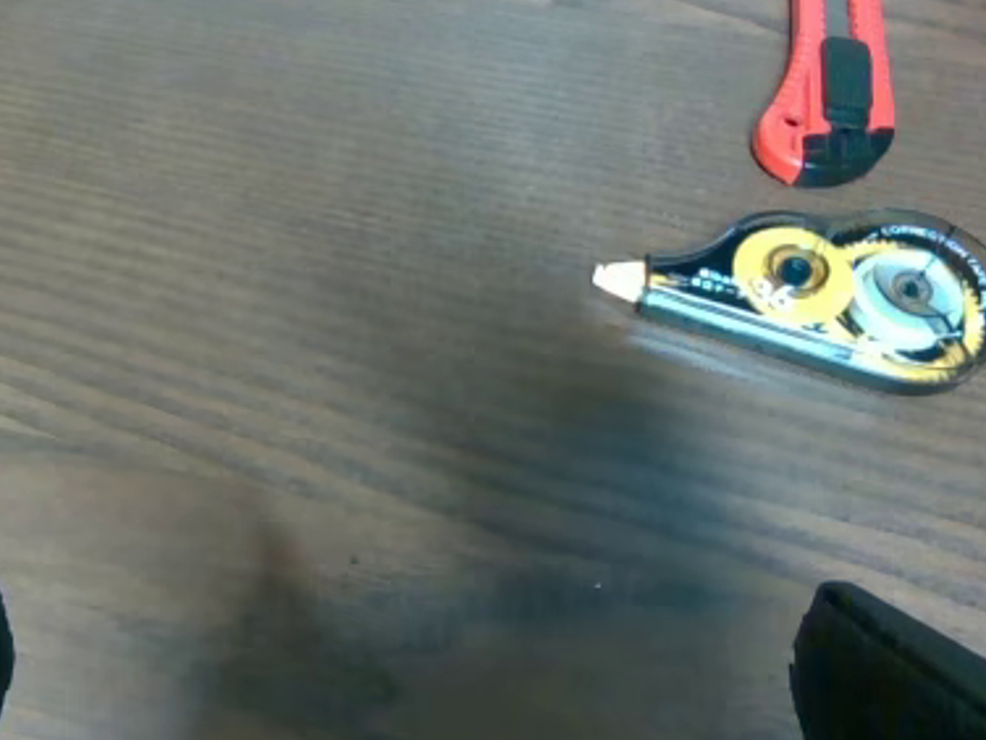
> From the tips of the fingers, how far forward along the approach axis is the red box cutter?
roughly 17.7cm
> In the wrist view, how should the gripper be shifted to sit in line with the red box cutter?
right 12.4cm, then up 1.5cm
